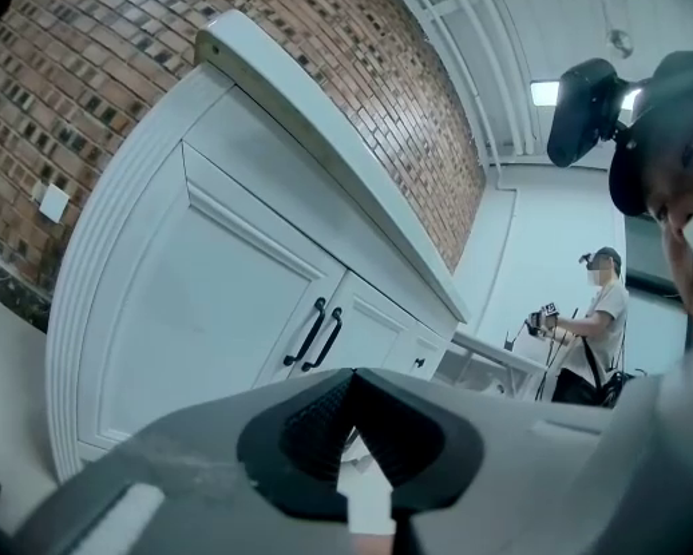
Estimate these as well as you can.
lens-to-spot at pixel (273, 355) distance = 289 millimeters
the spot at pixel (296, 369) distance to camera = 319 millimeters
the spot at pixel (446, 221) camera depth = 1436 millimeters
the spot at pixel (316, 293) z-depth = 310 millimeters
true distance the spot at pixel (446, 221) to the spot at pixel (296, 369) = 1526 millimeters
